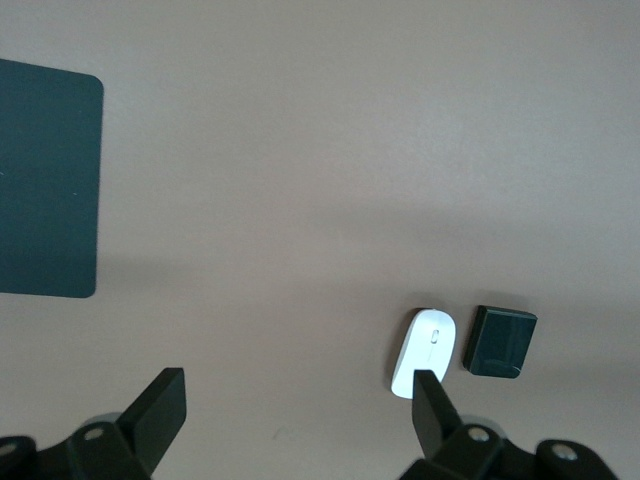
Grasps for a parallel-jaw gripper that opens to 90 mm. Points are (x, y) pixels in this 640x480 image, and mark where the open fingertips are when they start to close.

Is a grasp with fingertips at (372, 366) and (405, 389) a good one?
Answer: No

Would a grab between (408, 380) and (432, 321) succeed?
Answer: No

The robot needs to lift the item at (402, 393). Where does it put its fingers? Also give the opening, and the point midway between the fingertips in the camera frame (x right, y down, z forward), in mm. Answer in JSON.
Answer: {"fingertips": [[383, 354], [415, 378]], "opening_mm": 53, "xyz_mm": [89, 142, 449]}

